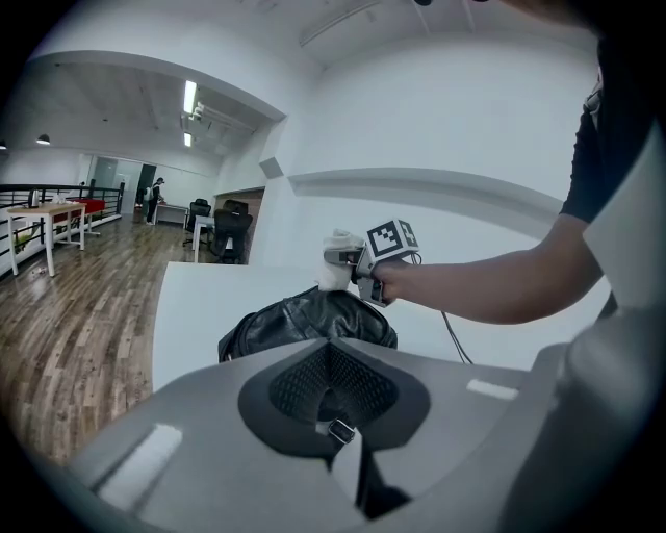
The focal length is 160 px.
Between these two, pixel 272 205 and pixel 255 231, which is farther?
pixel 255 231

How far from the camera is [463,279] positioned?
18.1 centimetres

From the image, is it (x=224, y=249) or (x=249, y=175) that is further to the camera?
(x=249, y=175)

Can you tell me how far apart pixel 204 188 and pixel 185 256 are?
138.88 inches

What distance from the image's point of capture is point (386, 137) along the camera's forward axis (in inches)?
30.04

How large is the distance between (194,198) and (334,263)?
6.299 m

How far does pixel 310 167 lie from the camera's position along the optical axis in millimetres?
1186

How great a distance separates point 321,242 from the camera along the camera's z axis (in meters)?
1.289

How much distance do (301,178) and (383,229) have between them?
1.387 m

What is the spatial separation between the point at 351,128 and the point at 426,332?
4.454ft

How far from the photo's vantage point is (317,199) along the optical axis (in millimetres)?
1336

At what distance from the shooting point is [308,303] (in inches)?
15.55

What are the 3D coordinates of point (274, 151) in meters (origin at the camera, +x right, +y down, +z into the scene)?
(-0.534, -1.088, 1.290)

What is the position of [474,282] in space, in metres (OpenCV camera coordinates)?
(0.196, 0.026, 0.168)

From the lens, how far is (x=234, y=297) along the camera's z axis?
462mm

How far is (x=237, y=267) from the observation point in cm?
71.7

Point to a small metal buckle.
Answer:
[341,429]

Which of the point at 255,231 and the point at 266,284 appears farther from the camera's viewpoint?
the point at 255,231
